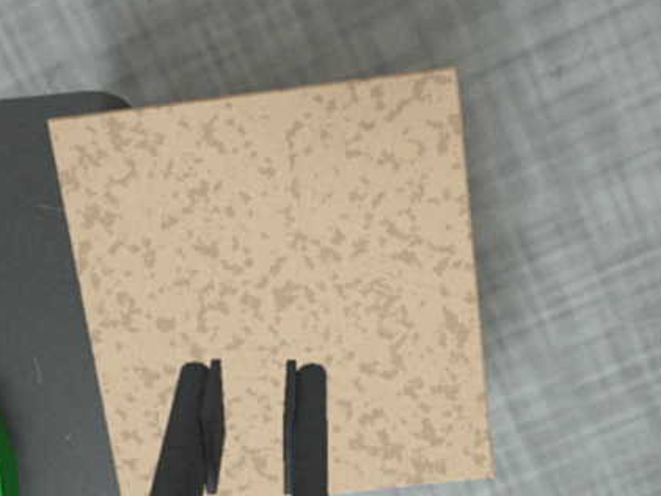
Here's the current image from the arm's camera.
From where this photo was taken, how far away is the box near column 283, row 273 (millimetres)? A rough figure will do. 195 millimetres
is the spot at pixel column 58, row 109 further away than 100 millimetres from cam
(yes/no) yes
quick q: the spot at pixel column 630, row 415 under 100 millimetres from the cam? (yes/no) no
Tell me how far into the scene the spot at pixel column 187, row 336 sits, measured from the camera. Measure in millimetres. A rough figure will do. 199 millimetres
